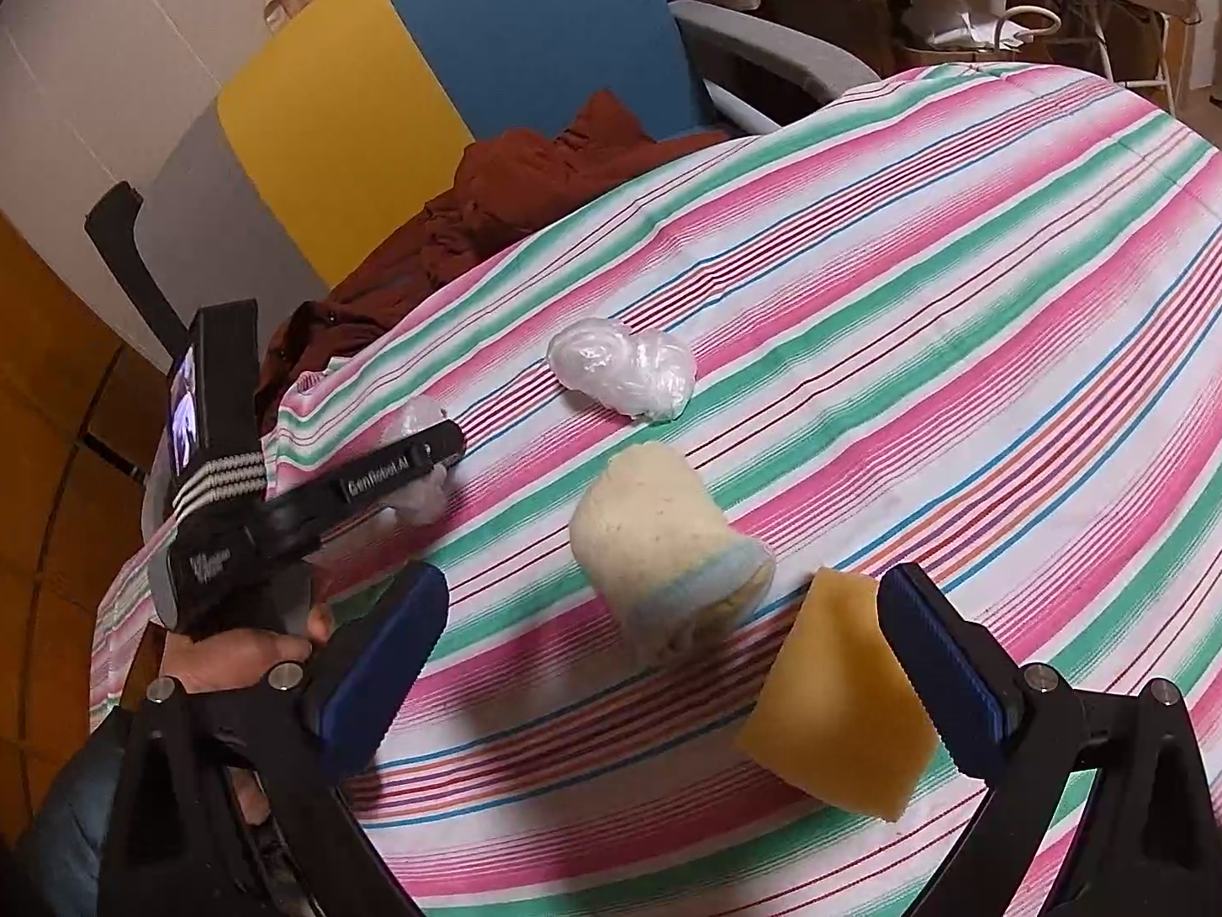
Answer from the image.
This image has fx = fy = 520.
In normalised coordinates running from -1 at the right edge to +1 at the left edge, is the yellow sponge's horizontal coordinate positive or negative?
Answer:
negative
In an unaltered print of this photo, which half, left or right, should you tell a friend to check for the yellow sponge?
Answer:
right
